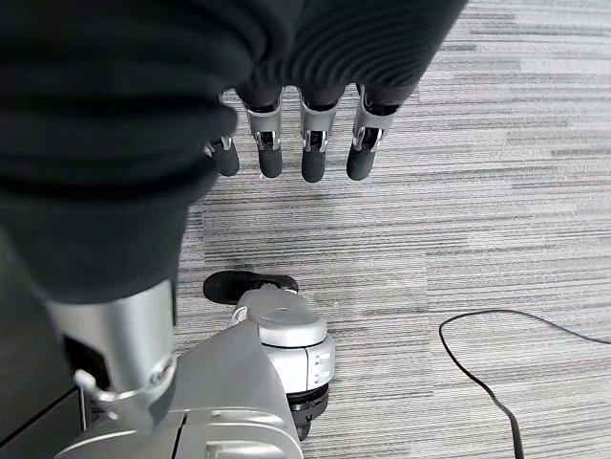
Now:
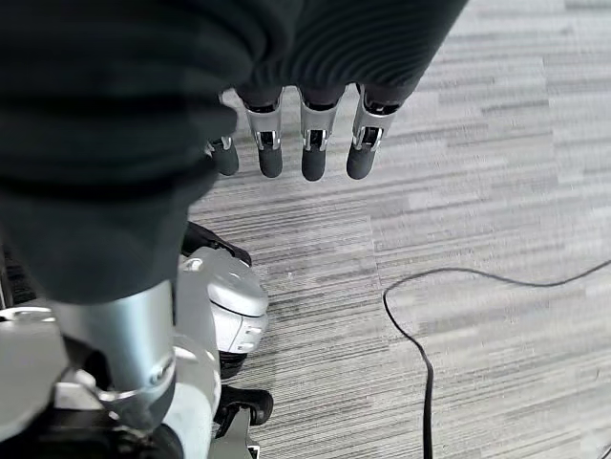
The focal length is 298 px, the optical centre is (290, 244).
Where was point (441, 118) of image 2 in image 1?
[508, 157]
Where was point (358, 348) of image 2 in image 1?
[400, 390]
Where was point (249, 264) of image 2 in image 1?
[296, 290]
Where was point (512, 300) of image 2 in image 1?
[570, 356]
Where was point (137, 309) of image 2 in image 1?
on the gripper
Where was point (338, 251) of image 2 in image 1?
[388, 284]
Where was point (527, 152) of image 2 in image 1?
[597, 200]
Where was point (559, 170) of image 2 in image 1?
out of view
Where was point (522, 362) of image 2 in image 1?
[574, 424]
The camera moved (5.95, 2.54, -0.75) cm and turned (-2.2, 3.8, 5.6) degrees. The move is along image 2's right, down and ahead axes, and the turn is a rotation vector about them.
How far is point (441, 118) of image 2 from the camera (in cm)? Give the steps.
Match in image 1: (508, 157)
Lens distortion: small
Corrected for the turn = (508, 157) rotated by (2.2, -3.8, -5.6) degrees = (472, 129)
Disparity in x = 472 - 441 = 31 px
Pixels from centre = 472 - 290 = 182 px
Depth = (focal length × move right - pixels from centre × move ahead) / disparity = (298 × 5.95 - 182 × (-0.75)) / 31 = (1773.1 - (-136.5)) / 31 = 1909.6 / 31 = 61.6 cm
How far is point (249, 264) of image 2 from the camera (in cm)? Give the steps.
Match in image 1: (296, 290)
Lens distortion: small
Corrected for the turn = (296, 290) rotated by (2.2, -3.8, -5.6) degrees = (280, 279)
Disparity in x = 280 - 249 = 31 px
Pixels from centre = 280 - 290 = -10 px
Depth = (focal length × move right - pixels from centre × move ahead) / disparity = (298 × 5.95 - (-10) × (-0.75)) / 31 = (1773.1 - 7.5) / 31 = 1765.6 / 31 = 57.0 cm
